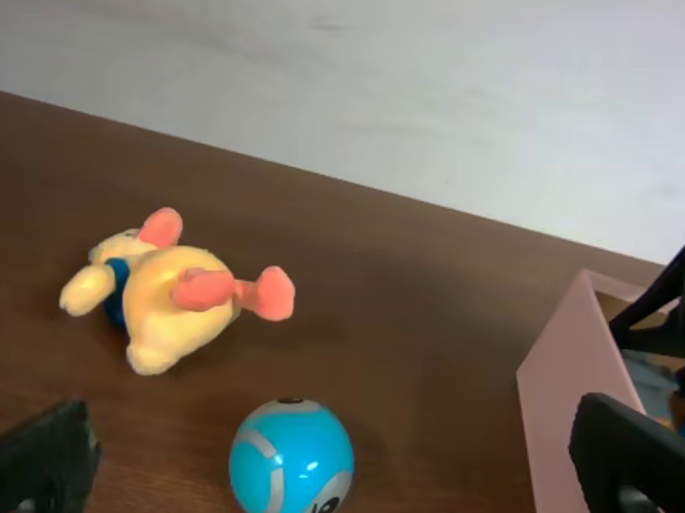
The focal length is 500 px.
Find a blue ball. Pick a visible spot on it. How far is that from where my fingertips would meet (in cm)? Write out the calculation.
Where the fingertips would meet: pixel (335, 423), depth: about 9.5 cm
Blue ball: pixel (291, 450), depth: about 21.6 cm
Ahead = object depth - fingertip depth = 21.6 - 9.5 = 12.1 cm
Right of the fingertips: about -2.0 cm
Down from the fingertips: about 5.5 cm
Total distance = sqrt(ahead^2 + right^2 + down^2) = sqrt(12.1^2 + (-2.0)^2 + 5.5^2) = 13.4 cm
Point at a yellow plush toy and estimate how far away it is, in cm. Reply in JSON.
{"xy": [170, 292], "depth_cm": 25.7}
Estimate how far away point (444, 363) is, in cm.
37.6
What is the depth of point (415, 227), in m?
0.556
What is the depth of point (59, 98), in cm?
58.0
